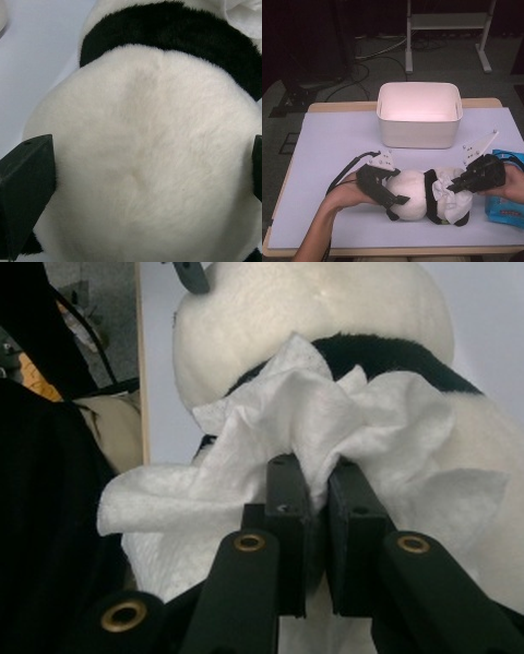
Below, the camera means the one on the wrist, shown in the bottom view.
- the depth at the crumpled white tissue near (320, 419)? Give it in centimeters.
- 10 centimeters
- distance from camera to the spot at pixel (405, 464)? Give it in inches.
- 4 inches
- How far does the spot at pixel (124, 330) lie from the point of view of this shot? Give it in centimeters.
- 124 centimeters
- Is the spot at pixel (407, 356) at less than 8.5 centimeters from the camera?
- No
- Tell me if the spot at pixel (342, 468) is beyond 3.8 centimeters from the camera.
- Yes
